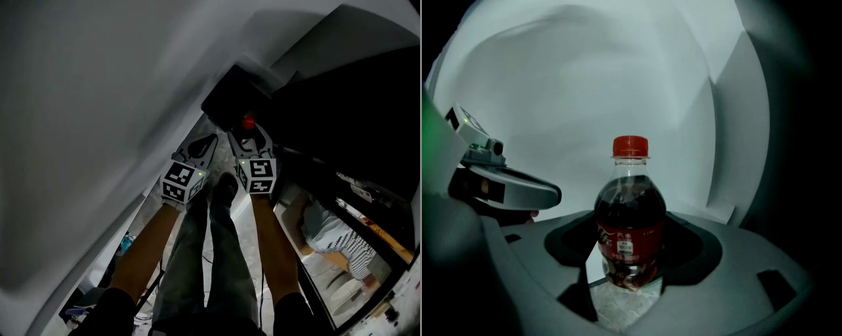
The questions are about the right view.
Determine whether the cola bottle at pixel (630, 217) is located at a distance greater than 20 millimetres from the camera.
Yes.
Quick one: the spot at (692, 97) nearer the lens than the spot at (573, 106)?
No.
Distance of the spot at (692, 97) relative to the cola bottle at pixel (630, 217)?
~373 millimetres.
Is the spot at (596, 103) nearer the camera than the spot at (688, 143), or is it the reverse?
The spot at (596, 103).
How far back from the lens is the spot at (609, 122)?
~239 millimetres.
